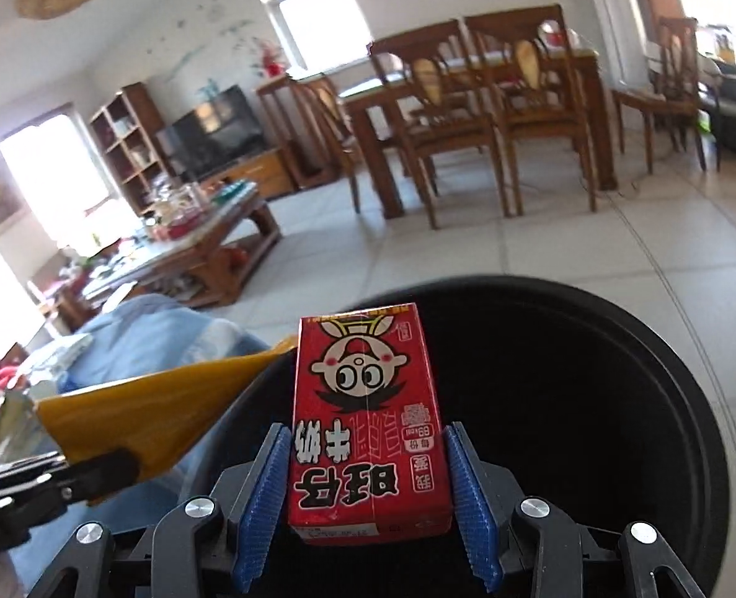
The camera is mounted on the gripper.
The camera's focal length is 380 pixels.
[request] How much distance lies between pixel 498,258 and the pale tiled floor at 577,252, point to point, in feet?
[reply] 1.1 ft.
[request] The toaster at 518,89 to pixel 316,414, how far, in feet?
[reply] There isn't a toaster in this view.
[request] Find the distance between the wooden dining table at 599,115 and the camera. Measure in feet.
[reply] 5.1 ft.
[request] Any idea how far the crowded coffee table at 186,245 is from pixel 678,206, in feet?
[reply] 8.3 ft.
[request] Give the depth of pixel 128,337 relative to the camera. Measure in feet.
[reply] 1.3 ft.
